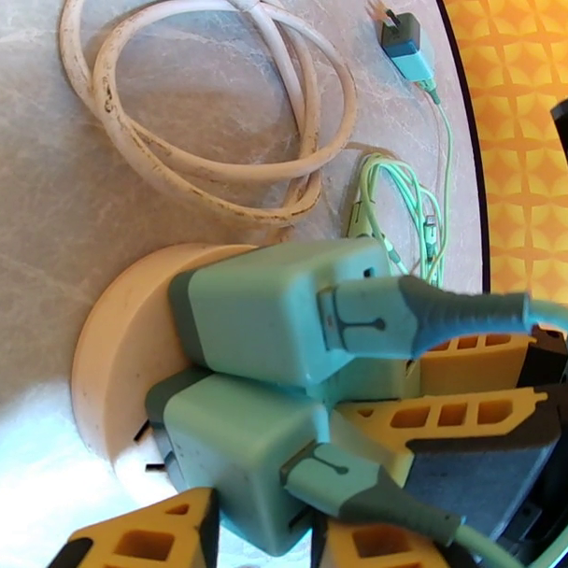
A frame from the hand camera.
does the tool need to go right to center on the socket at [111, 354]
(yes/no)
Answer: No
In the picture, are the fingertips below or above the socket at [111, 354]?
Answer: Below
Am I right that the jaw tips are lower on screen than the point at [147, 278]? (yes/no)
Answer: Yes
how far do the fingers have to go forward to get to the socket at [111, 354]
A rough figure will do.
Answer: 2 cm
